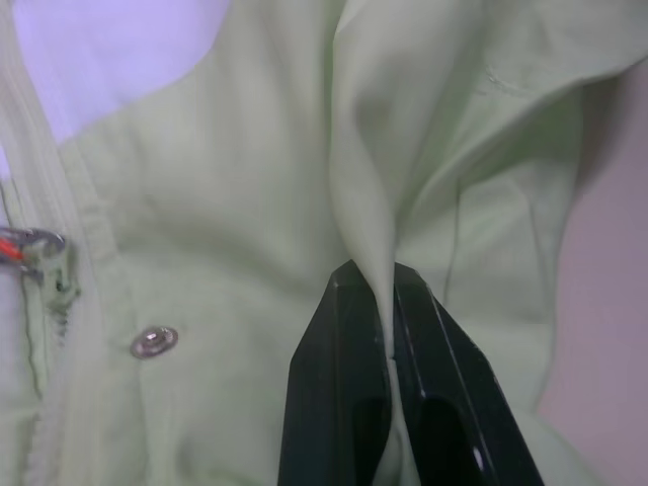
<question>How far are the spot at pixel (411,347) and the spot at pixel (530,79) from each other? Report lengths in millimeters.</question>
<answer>83 mm</answer>
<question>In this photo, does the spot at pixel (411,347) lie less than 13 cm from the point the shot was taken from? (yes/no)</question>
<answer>yes</answer>
